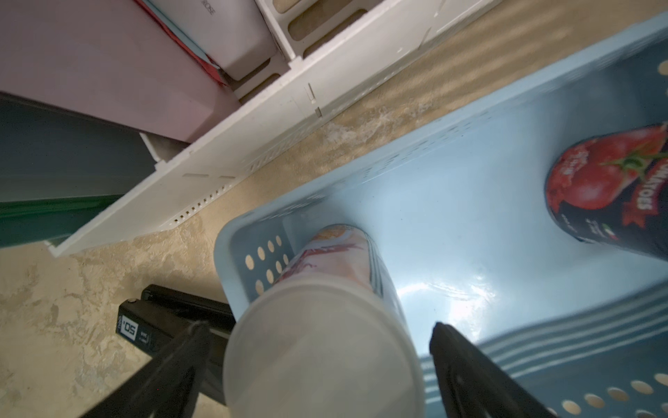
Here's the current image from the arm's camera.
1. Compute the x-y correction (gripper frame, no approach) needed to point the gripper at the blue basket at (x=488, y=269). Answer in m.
right: 0.124 meters and down: 0.033 meters
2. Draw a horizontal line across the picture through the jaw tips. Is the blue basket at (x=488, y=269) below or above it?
above
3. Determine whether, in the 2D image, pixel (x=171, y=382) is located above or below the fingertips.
below
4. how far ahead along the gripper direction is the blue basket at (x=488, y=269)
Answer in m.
0.074 meters
